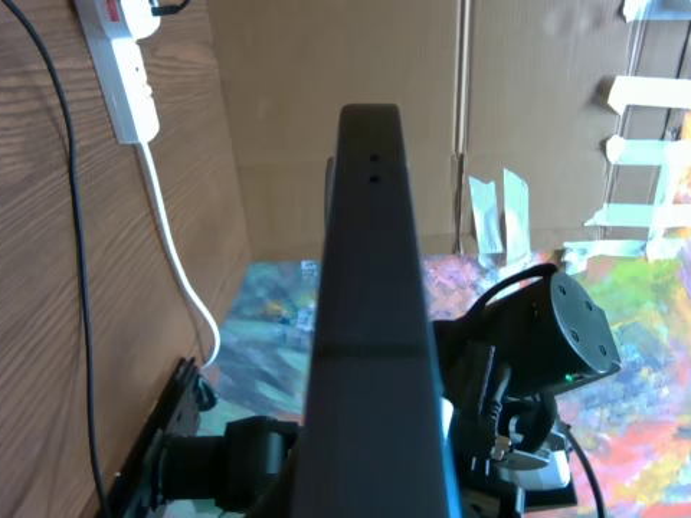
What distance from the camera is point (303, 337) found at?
1121 mm

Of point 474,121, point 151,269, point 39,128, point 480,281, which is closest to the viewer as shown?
point 39,128

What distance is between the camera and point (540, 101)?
0.84 meters

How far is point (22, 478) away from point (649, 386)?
1321mm

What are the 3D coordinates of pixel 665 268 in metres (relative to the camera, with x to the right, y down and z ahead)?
(0.718, 0.021, 1.003)

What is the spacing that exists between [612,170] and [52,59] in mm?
925

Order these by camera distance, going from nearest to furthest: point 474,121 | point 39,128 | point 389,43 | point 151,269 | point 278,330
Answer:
point 39,128 → point 151,269 → point 389,43 → point 474,121 → point 278,330

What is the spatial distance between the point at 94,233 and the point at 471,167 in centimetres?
68.3

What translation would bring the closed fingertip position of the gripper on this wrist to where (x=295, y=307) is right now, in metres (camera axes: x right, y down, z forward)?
(-0.116, 0.077, 0.985)

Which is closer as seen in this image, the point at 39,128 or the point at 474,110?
the point at 39,128

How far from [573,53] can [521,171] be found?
225 millimetres

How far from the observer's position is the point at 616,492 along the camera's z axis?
136.6 cm

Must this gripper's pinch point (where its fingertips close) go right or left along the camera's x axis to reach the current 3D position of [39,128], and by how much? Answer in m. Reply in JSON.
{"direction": "left", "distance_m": 0.248}

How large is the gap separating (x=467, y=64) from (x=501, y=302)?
2.245 ft

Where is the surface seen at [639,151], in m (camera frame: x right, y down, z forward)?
(0.578, -0.211, 0.882)

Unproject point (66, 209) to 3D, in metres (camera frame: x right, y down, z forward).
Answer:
(-0.239, -0.043, 0.414)

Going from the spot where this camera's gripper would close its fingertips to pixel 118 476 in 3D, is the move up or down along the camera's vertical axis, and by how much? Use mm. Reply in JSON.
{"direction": "down", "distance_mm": 180}

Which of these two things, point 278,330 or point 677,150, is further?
point 278,330

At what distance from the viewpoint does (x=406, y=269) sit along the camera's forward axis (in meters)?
0.07

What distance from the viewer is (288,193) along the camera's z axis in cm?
94.8

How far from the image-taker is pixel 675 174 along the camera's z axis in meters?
0.90

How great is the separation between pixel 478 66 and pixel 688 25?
0.37 metres

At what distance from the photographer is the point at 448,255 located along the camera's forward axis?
3.273ft

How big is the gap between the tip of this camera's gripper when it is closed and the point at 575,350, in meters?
0.17

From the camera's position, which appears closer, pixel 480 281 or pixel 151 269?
pixel 151 269

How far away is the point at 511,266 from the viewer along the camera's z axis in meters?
1.01

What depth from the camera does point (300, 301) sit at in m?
1.07
